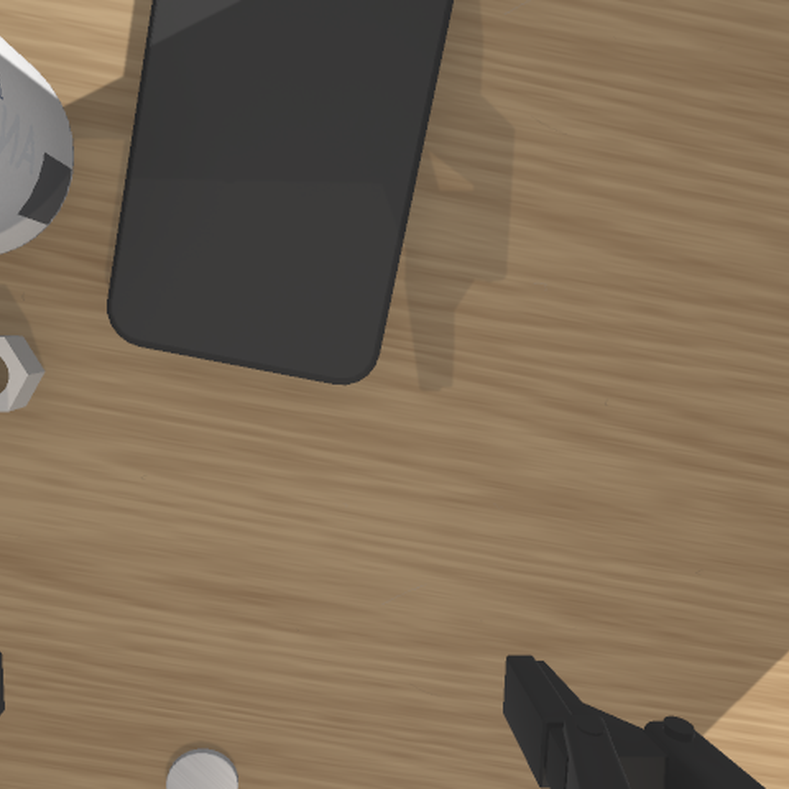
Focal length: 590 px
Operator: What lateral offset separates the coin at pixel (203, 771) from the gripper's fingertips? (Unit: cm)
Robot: Left 2.1 cm.
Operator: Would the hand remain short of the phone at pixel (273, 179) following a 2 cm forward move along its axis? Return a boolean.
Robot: True
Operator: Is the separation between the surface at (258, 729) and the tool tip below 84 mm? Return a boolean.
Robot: True
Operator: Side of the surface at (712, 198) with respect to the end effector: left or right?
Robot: Right.
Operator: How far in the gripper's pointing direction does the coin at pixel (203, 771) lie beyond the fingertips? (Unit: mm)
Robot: 46 mm.
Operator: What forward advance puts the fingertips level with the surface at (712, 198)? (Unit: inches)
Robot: 1.9 in.
